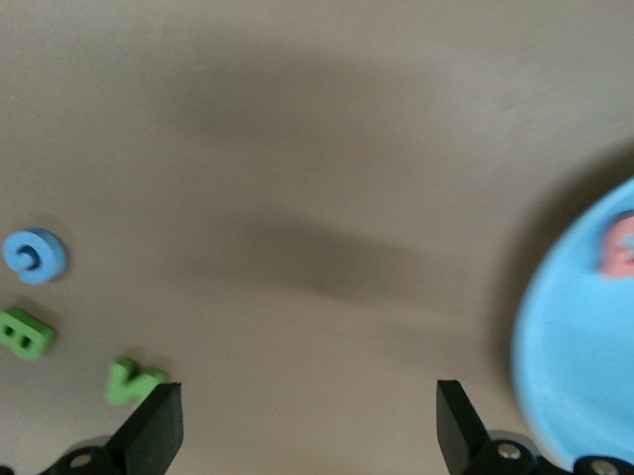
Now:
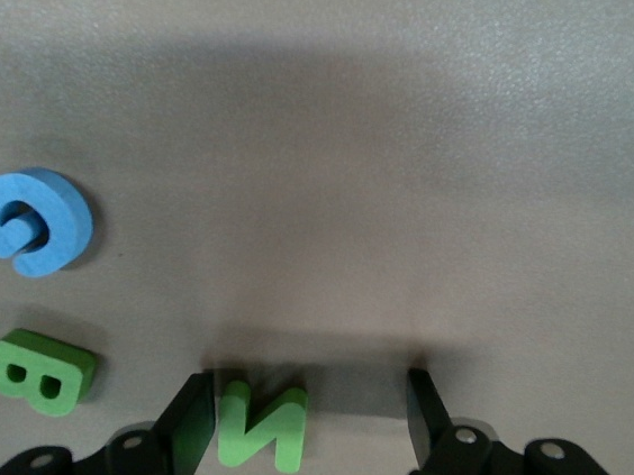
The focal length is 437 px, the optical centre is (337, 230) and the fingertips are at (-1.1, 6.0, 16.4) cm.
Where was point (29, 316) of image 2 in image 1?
[22, 301]
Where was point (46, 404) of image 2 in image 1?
[21, 351]
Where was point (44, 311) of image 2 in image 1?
[30, 300]
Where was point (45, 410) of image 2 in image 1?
[20, 354]
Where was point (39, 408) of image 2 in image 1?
[17, 352]
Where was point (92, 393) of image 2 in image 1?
[49, 350]
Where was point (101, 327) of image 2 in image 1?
[60, 315]
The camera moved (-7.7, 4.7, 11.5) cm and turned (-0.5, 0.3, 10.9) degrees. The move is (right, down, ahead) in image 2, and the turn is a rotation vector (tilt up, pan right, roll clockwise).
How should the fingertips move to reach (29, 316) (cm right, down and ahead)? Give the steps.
Match in image 1: (22, 301)
Lens distortion: small
Without the rotation = (22, 301) rotated by (0.5, -0.3, -10.9) degrees = (38, 356)
Shift in y = 356 − 316 = 40 px
Pixels from centre = 356 − 230 = 126 px
Depth = (focal length × move down − pixels from centre × move ahead) ÷ shift = (437 × 4.7 − 126 × 11.5) ÷ 40 = (2053.9 − 1449) ÷ 40 = 604.9 ÷ 40 = 15.1 cm
Right of the camera = (x − centre x) × depth ÷ focal length = (29 − 337) × 15.1 ÷ 437 = -10.6 cm
Down from the camera = (y − centre y) × depth ÷ focal length = (316 − 230) × 15.1 ÷ 437 = 3.0 cm
Offset = (right, down, depth) − fingertips = (-10.6, 3.0, 15.1) − (-1.1, 6.0, 16.4) = (-9.5, -3.0, -1.3) cm
Between the fingers? no
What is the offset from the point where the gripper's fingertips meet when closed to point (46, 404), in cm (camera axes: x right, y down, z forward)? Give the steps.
Match in image 1: (21, 351)
Lens distortion: small
Without the rotation = (21, 351) rotated by (0.5, -0.3, -10.9) degrees = (47, 405)
Shift in x = 47 − 46 = 1 px, too small to triangulate
Estimated depth ≈ 14.7 cm
Right of the camera = (x − centre x) × depth ÷ focal length = (46 − 337) × 14.7 ÷ 437 = -9.8 cm
Down from the camera = (y − centre y) × depth ÷ focal length = (404 − 230) × 14.7 ÷ 437 = 5.9 cm
Offset = (right, down, depth) − fingertips = (-9.8, 5.9, 14.7) − (-1.1, 6.0, 16.4) = (-8.7, -0.1, -1.7) cm
Between the fingers? no
